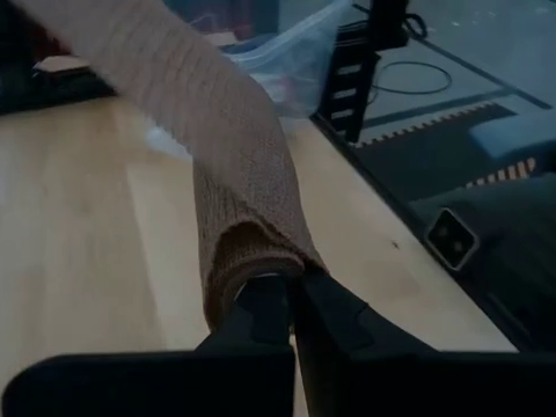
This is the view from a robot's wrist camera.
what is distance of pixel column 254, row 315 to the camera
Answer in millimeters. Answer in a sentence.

The z-distance from the camera to pixel column 254, row 315 is 70 mm.

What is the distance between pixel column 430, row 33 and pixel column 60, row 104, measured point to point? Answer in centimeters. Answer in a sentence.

A string stretched from pixel column 430, row 33 to pixel column 60, row 104 would measure 300.4 cm.

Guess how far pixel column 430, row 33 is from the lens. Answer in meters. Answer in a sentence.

The z-distance from the camera to pixel column 430, row 33 is 2.874 m.

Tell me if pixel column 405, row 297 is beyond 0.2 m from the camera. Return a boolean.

true

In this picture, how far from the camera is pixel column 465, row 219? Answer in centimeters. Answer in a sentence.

Pixel column 465, row 219 sits 31.3 cm from the camera.

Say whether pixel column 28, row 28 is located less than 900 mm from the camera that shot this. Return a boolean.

true

